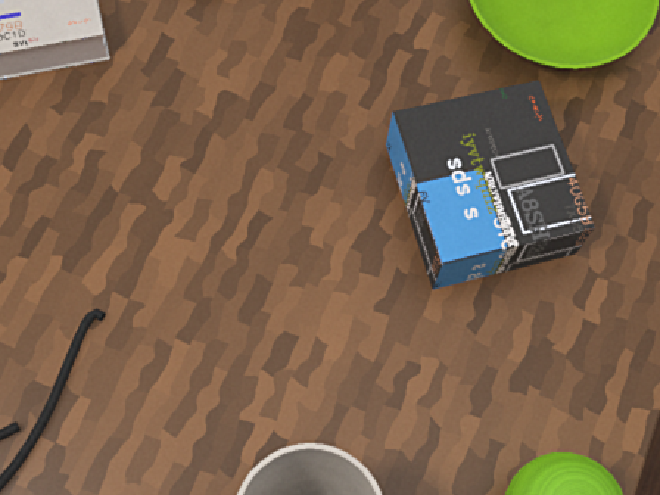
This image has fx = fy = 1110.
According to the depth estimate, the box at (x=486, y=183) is 76.2 centimetres from the camera.
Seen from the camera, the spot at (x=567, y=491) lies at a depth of 67.0 centimetres.
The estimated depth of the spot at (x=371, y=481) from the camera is 62.5 centimetres.
